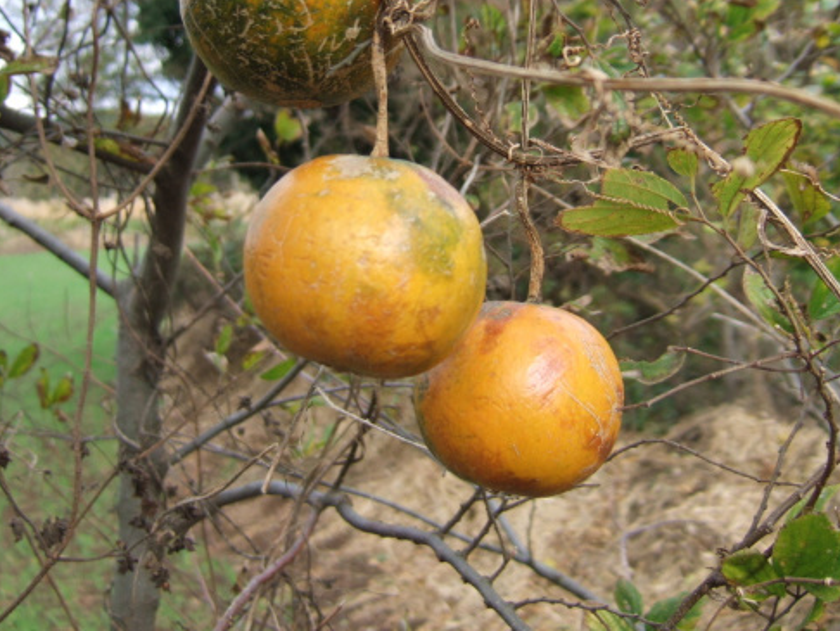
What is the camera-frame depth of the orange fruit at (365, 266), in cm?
34.2
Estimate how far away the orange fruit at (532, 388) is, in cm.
38.3
